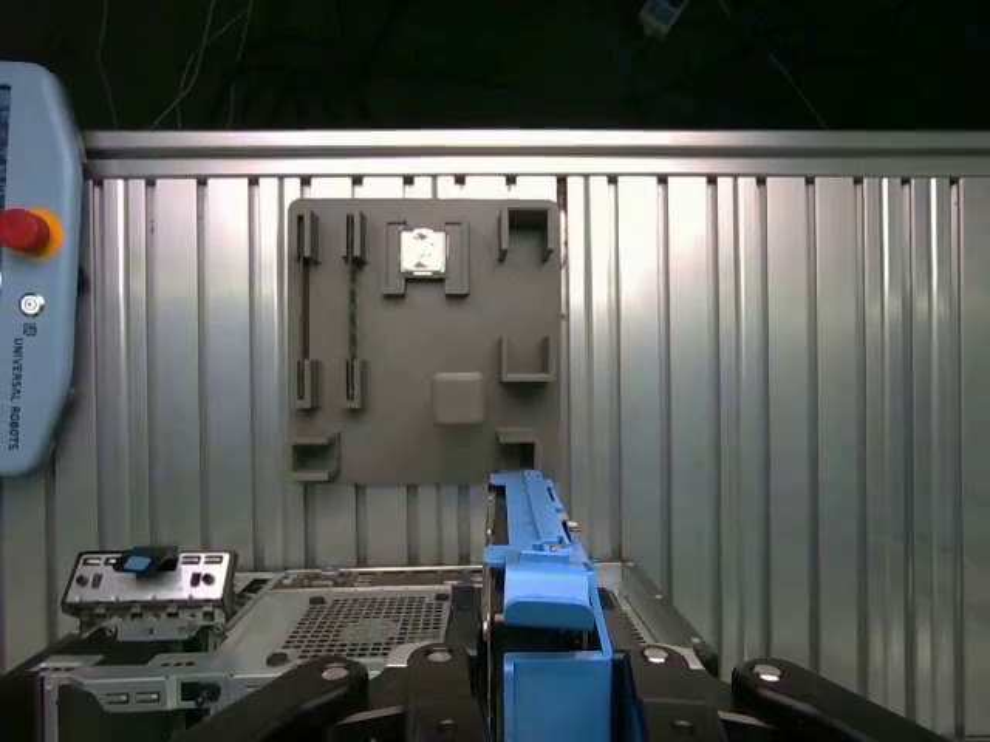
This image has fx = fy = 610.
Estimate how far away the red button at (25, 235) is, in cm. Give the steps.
Real size ≈ 2.8 cm
Edges: (25, 211), (25, 252)
Apparent size = 252 - 211 = 41 px
Distance from the camera = focal length × real size / apparent size = 610 × 2.8 / 41 = 41.7 cm
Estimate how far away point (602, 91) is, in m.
1.313
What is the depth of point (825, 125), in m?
1.330
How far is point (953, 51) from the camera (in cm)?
133.3
